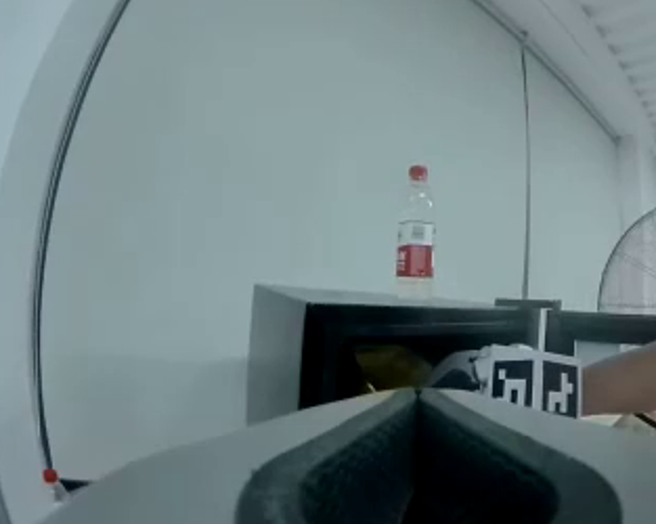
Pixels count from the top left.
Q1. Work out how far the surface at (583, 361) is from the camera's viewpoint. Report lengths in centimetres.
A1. 34.2

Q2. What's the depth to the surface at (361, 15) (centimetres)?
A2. 92.1

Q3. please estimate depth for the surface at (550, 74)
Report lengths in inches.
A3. 58.3

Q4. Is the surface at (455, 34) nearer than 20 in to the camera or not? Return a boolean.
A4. false

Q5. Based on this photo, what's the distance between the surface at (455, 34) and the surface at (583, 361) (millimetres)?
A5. 1415

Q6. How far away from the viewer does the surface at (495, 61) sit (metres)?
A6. 1.227

